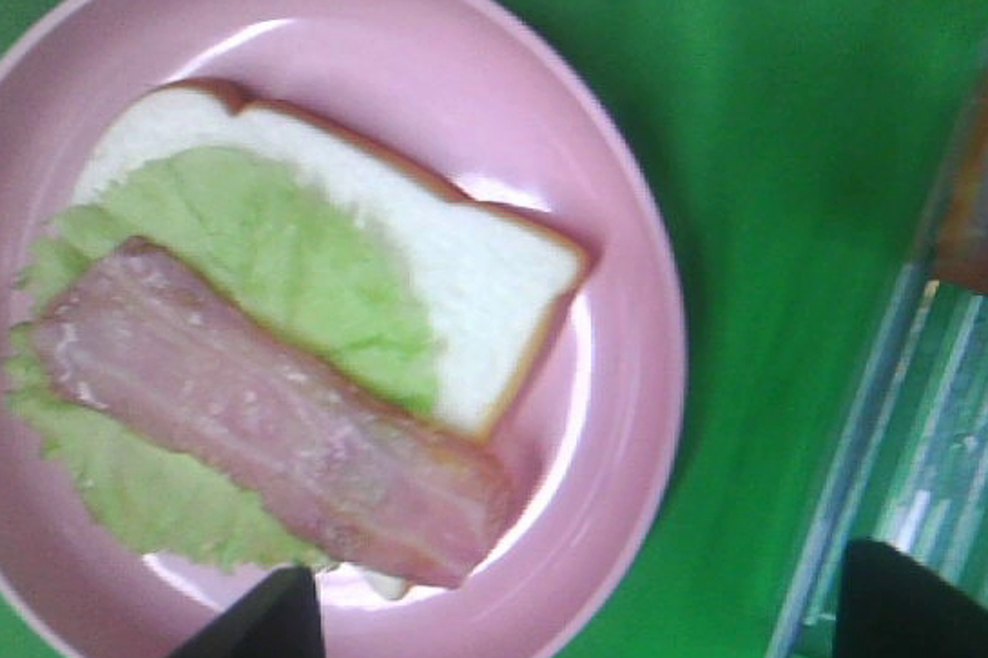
Query: Of the plate at (426, 67) and the bacon strip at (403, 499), which would the gripper's fingertips have to travel a shorter distance to reach?
Result: the bacon strip
Query: Based on the image, should the gripper go left or right to approach the bread slice?
Result: left
Query: i'm wondering: would 2 inches forward take the fingertips past the bread slice?
Result: no
Query: which way does the bread slice move in the image to get to the bacon strip, up or down?
Result: down
